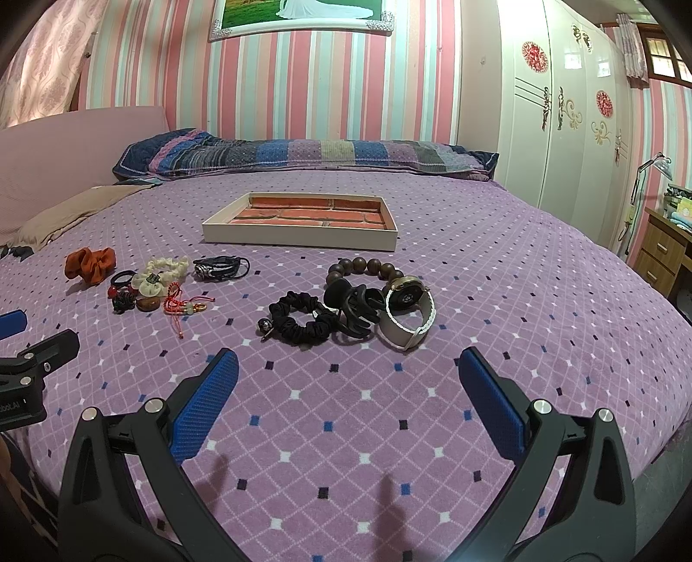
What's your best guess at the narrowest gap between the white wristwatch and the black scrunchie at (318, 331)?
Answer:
39 mm
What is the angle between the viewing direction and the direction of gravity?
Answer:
53 degrees
